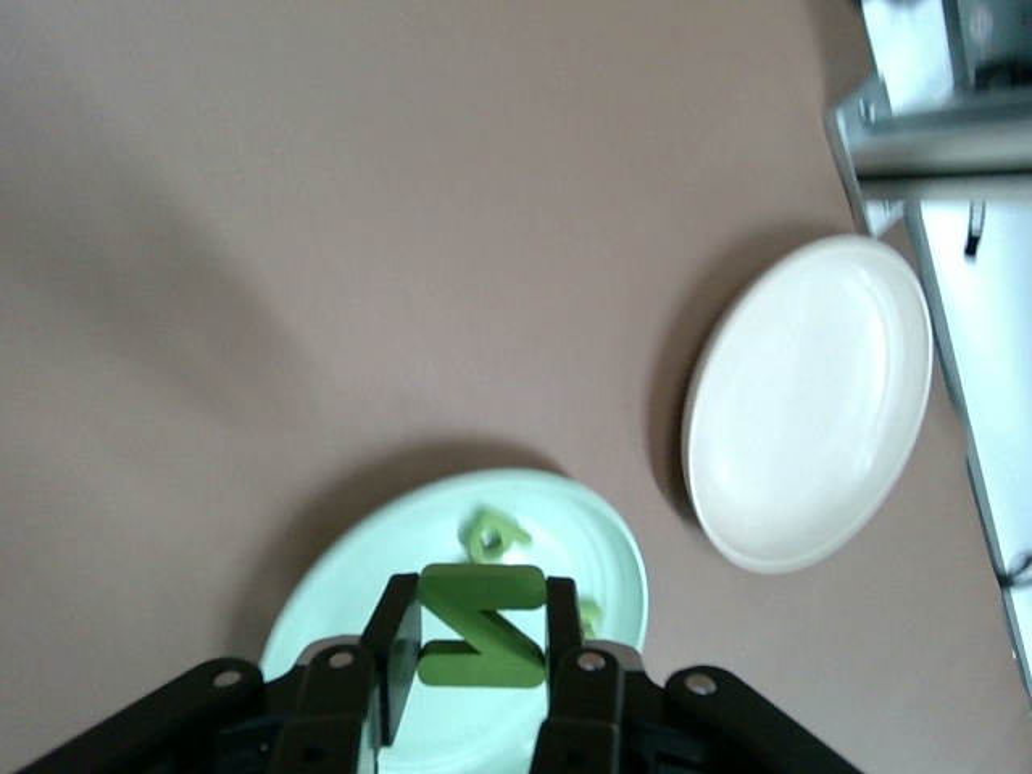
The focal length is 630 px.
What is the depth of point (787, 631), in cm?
45.3
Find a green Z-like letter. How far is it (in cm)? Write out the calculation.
Pixel: (495, 657)
Edges: (482, 565), (482, 686)
Span in the image = 686 - 565 = 121 px
Actual span: about 2.8 cm
Distance from the camera = focal length * actual span / span in the image = 630 * 2.8 / 121 = 14.6 cm
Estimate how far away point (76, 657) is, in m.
0.24
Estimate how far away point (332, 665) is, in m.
0.12
